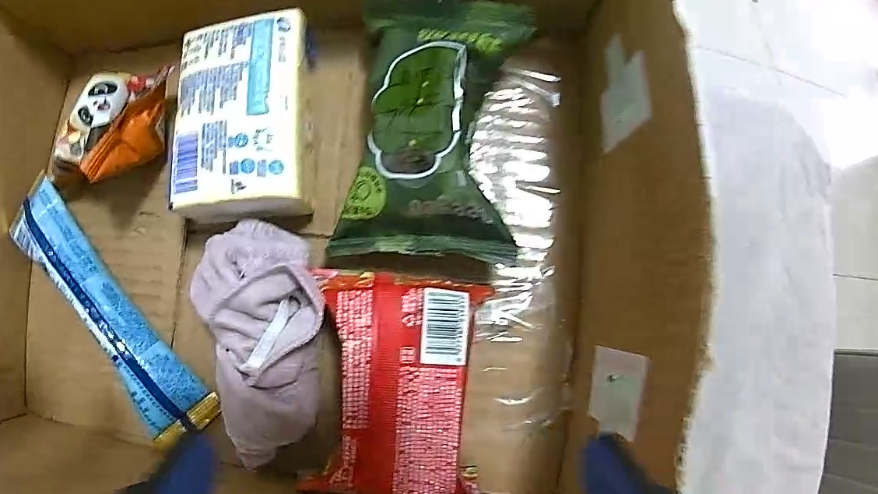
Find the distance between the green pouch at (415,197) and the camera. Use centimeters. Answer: 17.8 cm
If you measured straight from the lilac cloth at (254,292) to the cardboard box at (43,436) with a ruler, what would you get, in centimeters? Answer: 15.7 cm
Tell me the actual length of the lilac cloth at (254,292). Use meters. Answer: 0.093 m
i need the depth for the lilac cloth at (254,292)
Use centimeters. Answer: 17.9 cm
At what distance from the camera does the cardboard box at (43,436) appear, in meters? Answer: 0.198 m
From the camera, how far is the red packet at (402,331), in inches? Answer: 7.2 in
